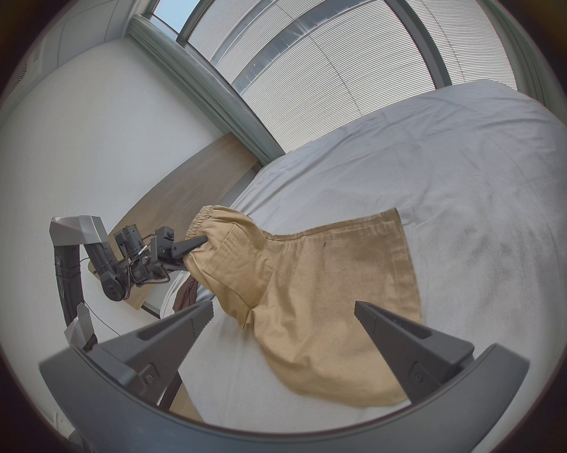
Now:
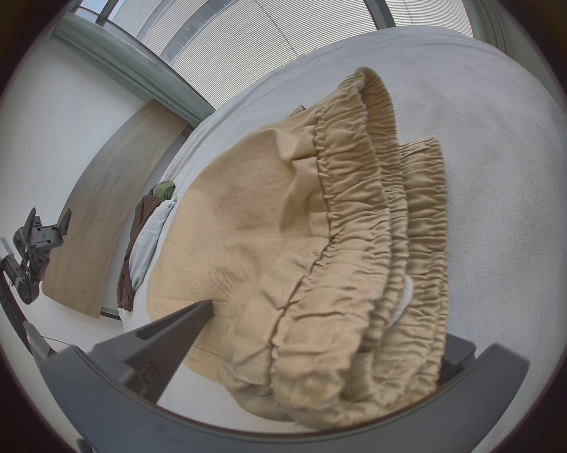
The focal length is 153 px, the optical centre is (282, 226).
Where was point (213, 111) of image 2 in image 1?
[283, 154]
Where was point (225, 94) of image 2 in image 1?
[295, 139]
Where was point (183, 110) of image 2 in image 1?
[256, 147]
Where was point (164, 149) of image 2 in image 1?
[236, 180]
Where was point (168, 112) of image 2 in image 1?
[242, 147]
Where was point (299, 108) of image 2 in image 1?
[392, 209]
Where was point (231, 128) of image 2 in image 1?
[317, 190]
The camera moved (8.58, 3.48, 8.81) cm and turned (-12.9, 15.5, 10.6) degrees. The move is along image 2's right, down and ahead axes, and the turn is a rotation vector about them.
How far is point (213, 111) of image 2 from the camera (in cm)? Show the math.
Same point in image 1: (283, 154)
Lens distortion: too large to triangulate
Depth ≈ 96.4 cm
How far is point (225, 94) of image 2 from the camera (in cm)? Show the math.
Same point in image 1: (295, 139)
Lens distortion: too large to triangulate
Depth ≈ 89.7 cm
